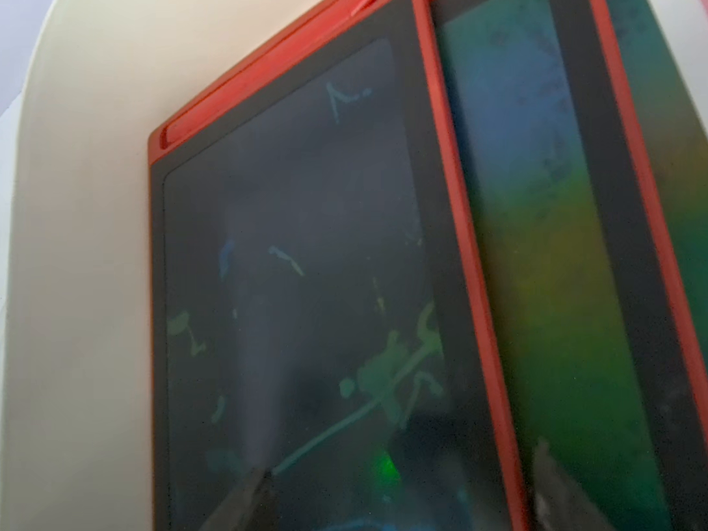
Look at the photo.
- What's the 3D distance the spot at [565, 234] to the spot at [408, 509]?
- 7.9 cm.
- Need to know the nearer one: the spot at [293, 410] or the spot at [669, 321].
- The spot at [669, 321].
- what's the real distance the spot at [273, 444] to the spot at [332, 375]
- 3.2 cm.
